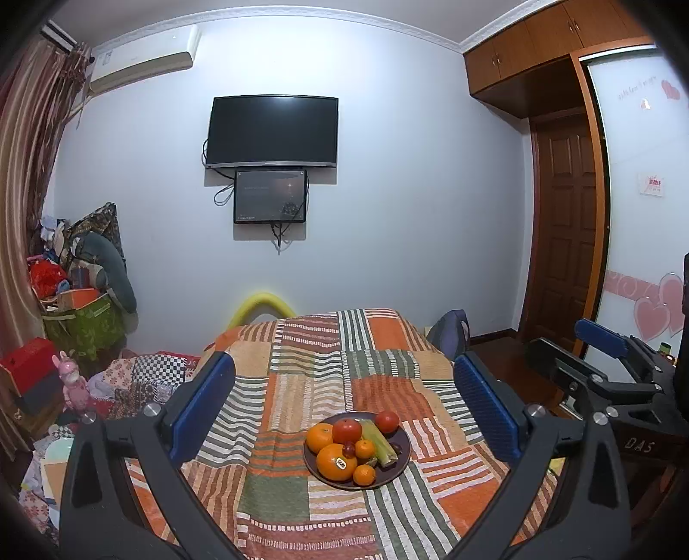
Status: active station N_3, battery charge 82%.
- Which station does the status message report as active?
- Station N_3.
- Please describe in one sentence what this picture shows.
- The picture shows a room in which a surface covered with a patchwork cloth holds a dark plate of fruit, with robotic grippers in the foreground and screens mounted on the wall behind.
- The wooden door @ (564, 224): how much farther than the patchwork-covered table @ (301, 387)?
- 0.89 meters
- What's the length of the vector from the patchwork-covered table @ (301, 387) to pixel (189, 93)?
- 1.68 meters
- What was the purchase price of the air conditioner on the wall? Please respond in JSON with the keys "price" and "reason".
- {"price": null, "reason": "The purchase price cannot be determined from the photo."}
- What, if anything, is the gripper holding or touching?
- The grippers do not appear to be holding anything.
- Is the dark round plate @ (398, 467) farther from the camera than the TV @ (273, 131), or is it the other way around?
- the TV
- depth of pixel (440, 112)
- 1.49 meters
